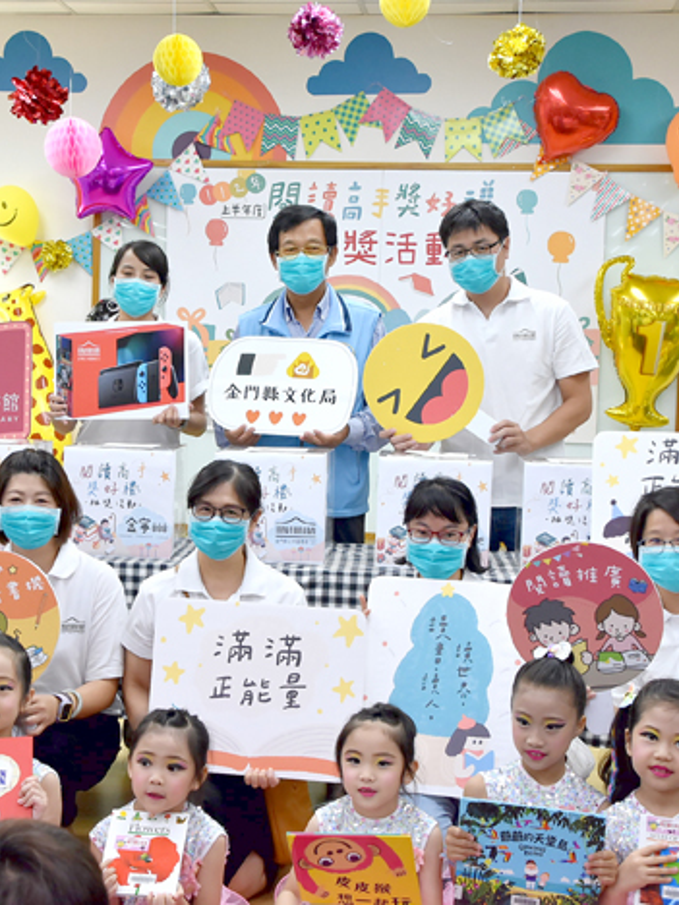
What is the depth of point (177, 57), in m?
4.39
